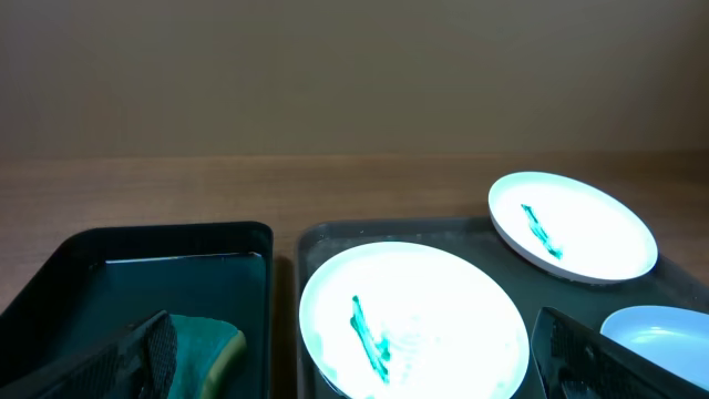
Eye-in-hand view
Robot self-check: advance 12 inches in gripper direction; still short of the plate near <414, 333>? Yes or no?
No

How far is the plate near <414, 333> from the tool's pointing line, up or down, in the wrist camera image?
Down 6.3 inches

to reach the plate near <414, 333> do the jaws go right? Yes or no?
Yes

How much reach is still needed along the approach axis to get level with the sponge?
4.4 inches

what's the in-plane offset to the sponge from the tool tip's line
Left 4.0 inches, down 4.9 inches

